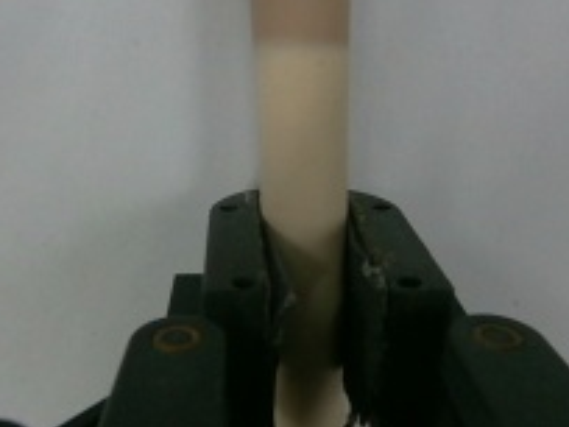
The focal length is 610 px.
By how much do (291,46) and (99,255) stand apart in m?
0.057

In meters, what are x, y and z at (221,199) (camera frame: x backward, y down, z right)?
(-0.110, -0.003, -0.012)

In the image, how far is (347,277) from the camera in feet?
0.283

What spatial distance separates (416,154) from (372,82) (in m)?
0.016

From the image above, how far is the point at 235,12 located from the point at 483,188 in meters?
0.056

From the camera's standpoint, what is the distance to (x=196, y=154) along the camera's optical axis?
0.360ft

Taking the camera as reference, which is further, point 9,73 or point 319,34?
point 9,73

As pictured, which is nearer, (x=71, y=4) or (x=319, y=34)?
(x=319, y=34)

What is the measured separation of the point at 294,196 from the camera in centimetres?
8.1

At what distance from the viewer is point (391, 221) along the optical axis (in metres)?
0.086

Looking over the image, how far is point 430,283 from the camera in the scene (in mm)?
71

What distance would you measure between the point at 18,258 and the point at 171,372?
0.061 meters

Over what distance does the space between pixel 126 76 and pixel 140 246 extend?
0.102 feet

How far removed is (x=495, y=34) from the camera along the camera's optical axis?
0.366 feet

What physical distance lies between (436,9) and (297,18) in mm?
46

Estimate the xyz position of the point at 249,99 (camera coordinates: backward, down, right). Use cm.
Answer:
(-10.9, -2.1, -0.6)

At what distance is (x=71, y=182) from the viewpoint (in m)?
0.108

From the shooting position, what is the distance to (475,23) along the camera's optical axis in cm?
11.1

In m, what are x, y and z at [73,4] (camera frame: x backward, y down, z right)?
(-0.104, -0.037, -0.037)

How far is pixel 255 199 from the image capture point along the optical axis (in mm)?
101
